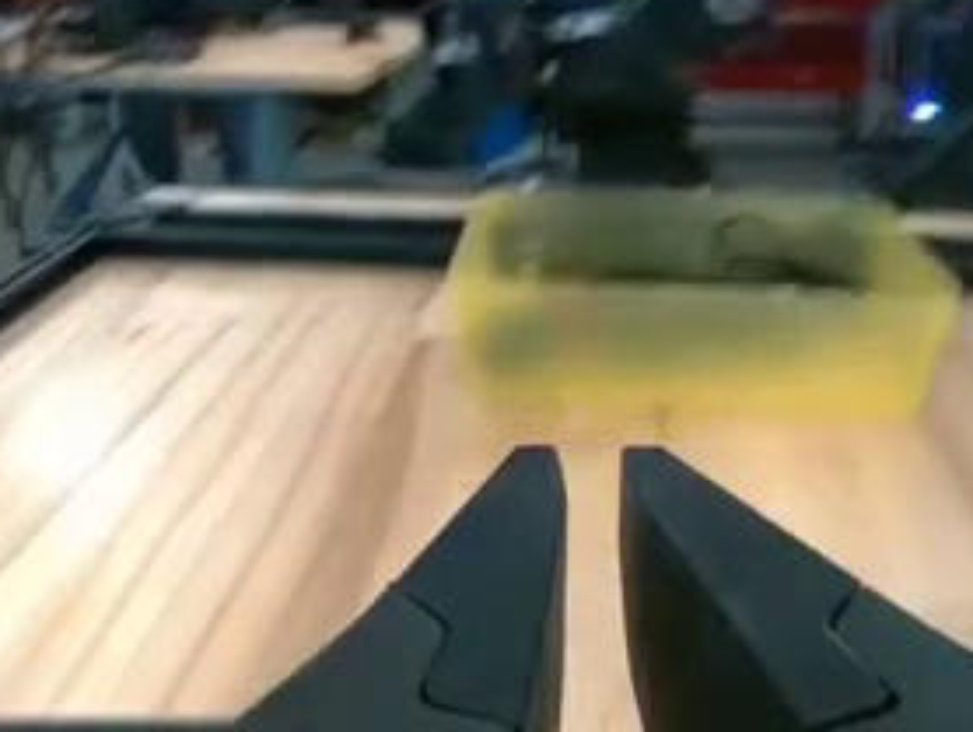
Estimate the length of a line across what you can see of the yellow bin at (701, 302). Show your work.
Real span ≈ 24.4 cm
Opposite edges: (452, 294), (952, 314)
Span in the image = √((952 - 452)² + (314 - 294)²) = 500 px
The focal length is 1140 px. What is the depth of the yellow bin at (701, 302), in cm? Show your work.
Depth = focal length · real span / span in the image = 1140 · 24.4 / 500 = 55.6 cm
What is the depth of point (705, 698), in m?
0.078
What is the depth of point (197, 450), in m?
0.541
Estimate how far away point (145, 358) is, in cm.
64.2
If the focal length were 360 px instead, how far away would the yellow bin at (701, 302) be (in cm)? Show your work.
Depth = focal length · real span / span in the image = 360 · 24.4 / 500 = 17.6 cm
